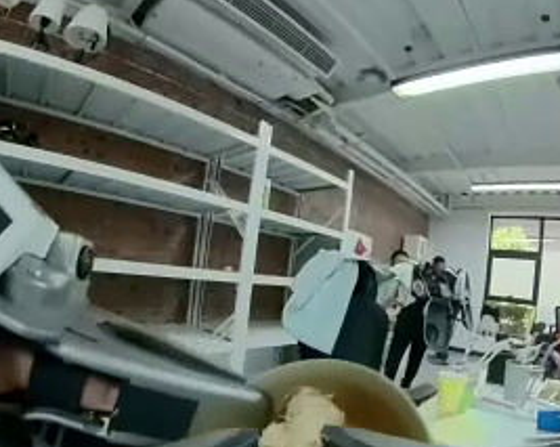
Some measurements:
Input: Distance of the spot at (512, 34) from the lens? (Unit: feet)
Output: 6.0 ft
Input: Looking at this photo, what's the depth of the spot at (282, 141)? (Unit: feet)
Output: 10.0 ft
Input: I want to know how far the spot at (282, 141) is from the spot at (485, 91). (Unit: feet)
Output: 6.4 ft
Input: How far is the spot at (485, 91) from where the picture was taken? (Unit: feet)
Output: 8.3 ft
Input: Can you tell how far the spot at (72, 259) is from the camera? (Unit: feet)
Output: 0.4 ft
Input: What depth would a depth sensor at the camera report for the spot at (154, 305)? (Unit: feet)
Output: 7.0 ft
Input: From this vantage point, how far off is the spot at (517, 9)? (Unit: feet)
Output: 5.3 ft
